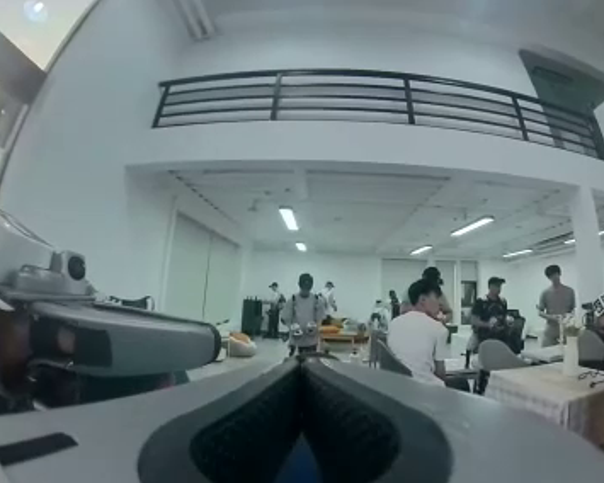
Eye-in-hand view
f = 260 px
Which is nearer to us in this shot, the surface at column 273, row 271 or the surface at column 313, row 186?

the surface at column 313, row 186

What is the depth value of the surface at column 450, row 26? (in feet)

10 feet

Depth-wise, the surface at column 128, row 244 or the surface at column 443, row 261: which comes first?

the surface at column 128, row 244

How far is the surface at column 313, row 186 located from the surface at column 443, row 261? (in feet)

16 feet

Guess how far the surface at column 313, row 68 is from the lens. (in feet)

10 feet

